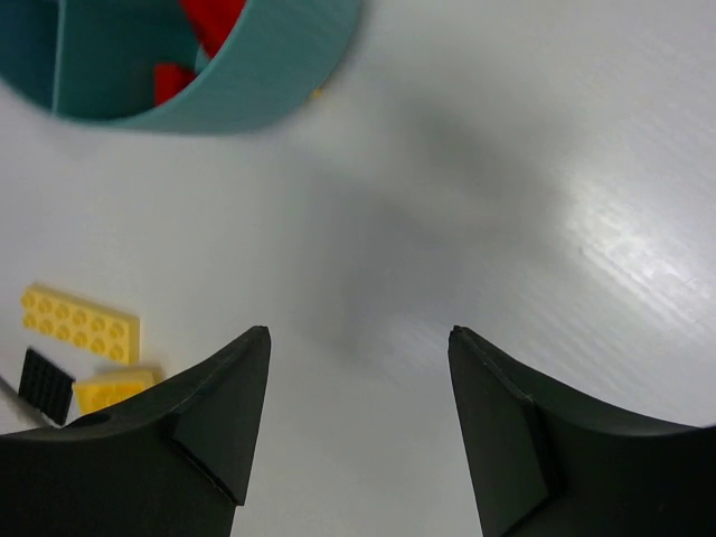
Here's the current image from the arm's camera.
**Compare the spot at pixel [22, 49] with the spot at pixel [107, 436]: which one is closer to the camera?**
The spot at pixel [107, 436]

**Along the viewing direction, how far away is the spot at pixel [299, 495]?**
27.9 cm

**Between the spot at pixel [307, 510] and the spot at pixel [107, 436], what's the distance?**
25.5 cm

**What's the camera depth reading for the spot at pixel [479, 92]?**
19.7 cm

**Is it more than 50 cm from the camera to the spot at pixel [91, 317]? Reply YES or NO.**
NO

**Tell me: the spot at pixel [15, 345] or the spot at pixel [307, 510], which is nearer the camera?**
The spot at pixel [307, 510]

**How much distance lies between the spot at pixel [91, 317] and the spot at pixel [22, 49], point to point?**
17.4 cm

